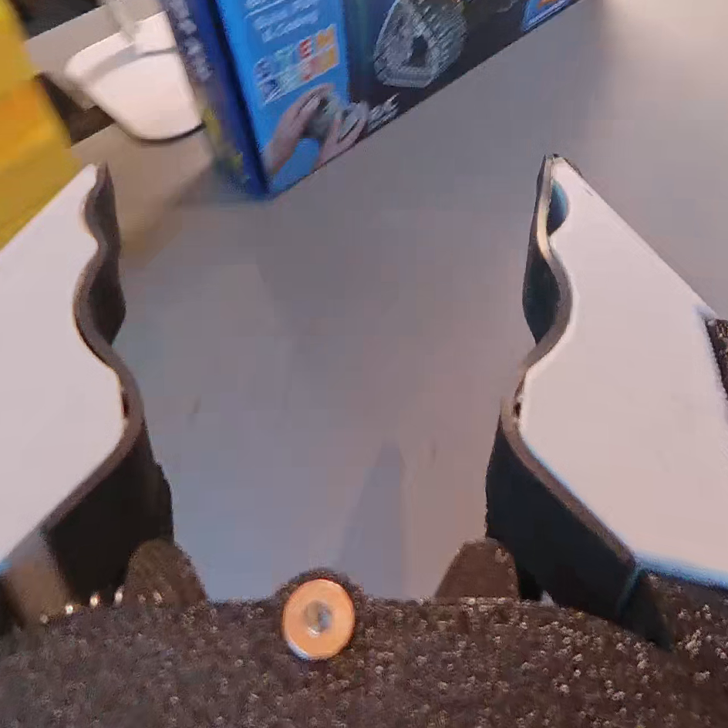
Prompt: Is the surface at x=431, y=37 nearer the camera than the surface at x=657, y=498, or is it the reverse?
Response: The surface at x=657, y=498.

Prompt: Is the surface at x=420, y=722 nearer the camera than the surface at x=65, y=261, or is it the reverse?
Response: The surface at x=420, y=722.

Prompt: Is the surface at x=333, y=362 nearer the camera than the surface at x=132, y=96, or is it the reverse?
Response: The surface at x=333, y=362.

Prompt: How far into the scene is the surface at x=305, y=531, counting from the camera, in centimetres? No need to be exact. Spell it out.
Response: Twenty-five centimetres.

